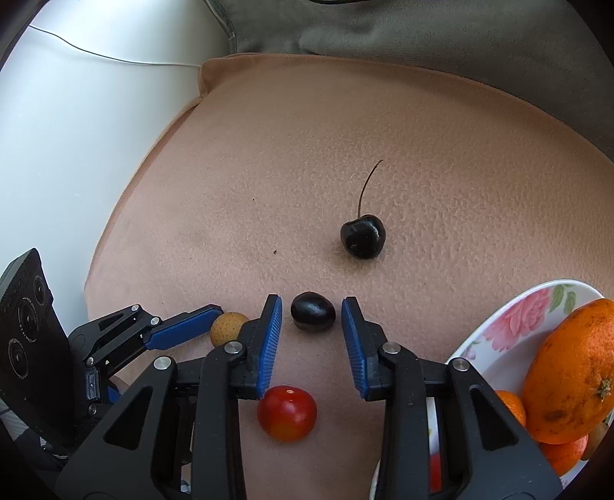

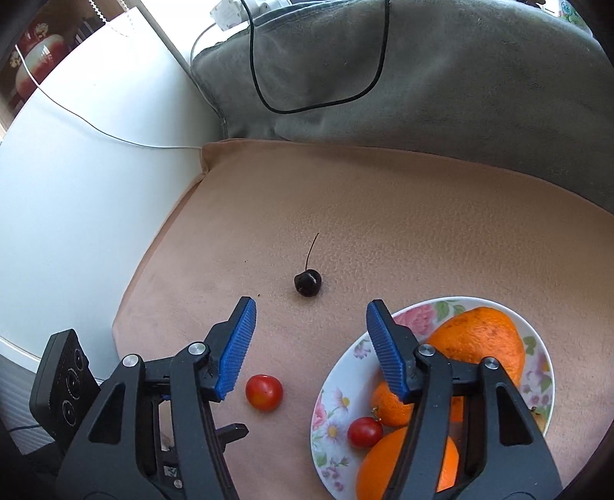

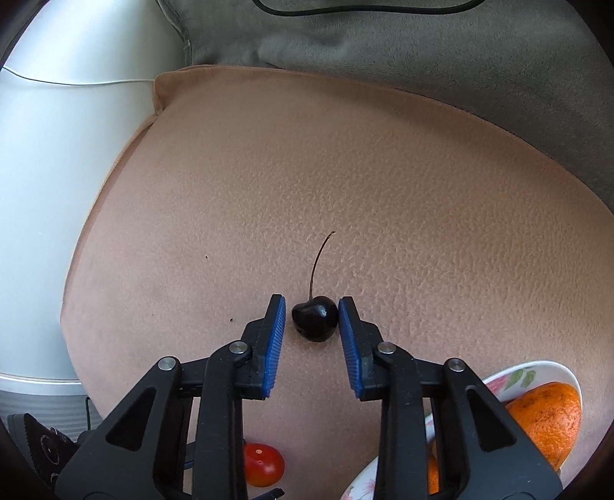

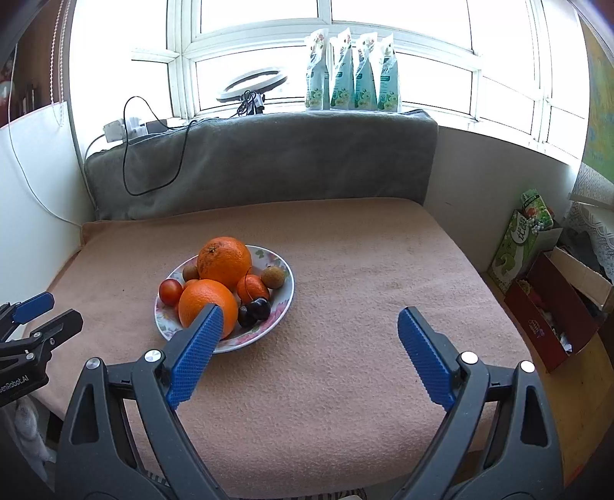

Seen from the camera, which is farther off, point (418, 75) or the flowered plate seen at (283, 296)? The farther one is point (418, 75).
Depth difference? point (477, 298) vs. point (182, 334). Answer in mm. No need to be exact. Point (477, 298) sits 173 mm further back.
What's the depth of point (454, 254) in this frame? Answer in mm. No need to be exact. Its depth is about 335 mm.
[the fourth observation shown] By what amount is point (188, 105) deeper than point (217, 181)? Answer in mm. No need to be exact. 524 mm more distance.
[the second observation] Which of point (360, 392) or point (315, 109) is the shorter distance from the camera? Point (360, 392), I think.
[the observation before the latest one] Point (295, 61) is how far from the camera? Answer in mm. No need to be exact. I'd say 174 mm.
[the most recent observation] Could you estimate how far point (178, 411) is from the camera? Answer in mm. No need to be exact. The depth is 162 mm.
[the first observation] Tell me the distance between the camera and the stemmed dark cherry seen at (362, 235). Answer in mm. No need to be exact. 122 mm.
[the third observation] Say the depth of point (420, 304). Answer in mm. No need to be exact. Somewhere near 121 mm.
